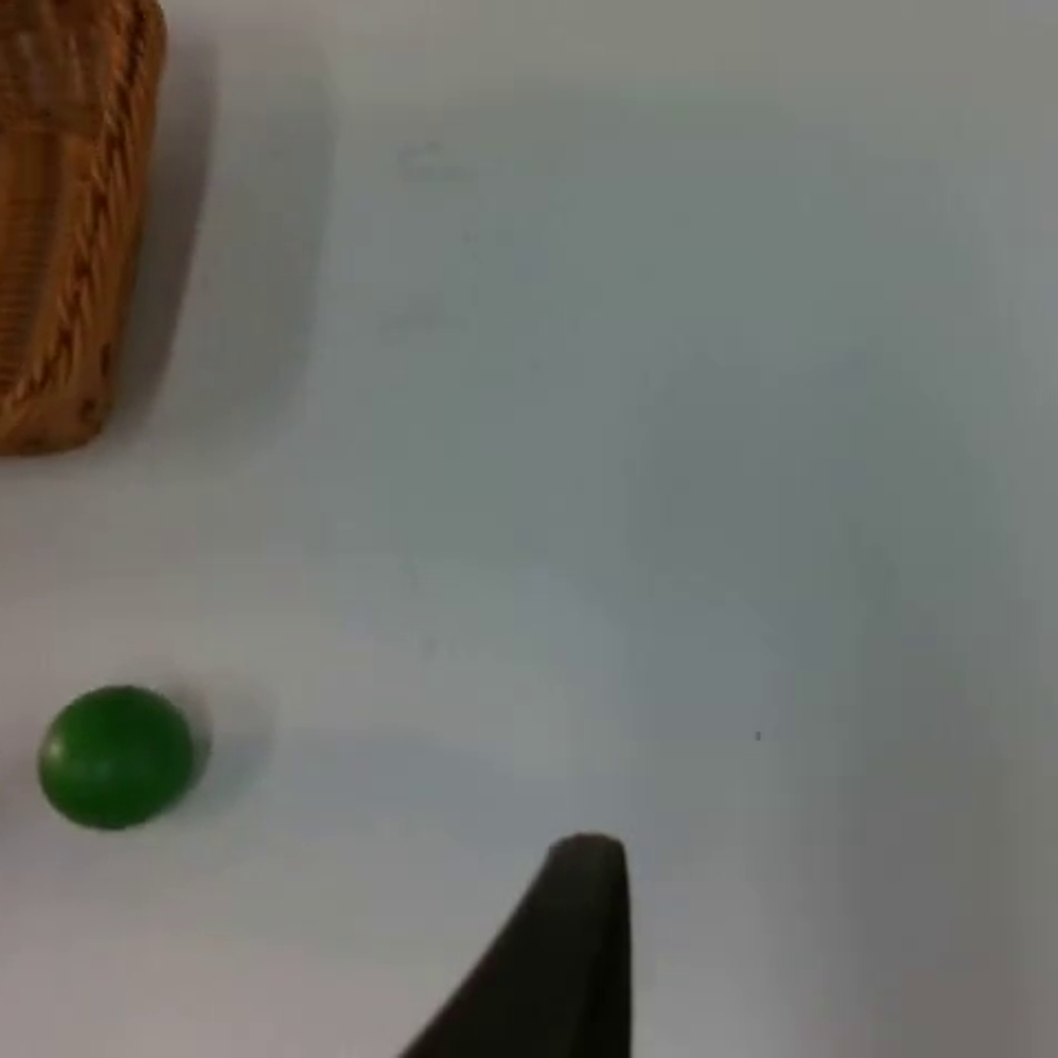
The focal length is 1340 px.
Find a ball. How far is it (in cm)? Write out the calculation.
Pixel: (120, 759)
Opposite edges: (124, 686), (124, 827)
Span in the image = 827 − 686 = 141 px
Physical span ≈ 4.3 cm
Distance = focal length × physical span / span in the image = 1340 × 4.3 / 141 = 40.9 cm
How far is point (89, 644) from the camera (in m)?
0.46
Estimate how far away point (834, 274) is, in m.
0.49
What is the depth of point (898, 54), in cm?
52.0
